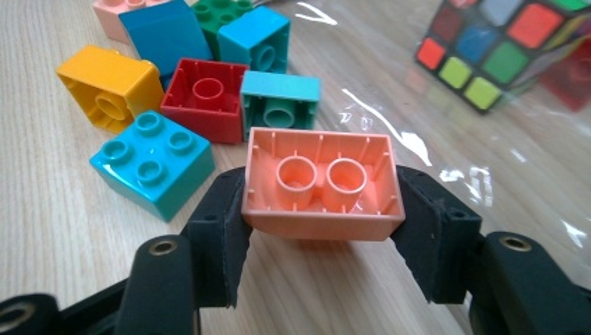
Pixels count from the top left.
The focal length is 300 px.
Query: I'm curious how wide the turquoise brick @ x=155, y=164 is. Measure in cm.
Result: 3.4 centimeters, roughly.
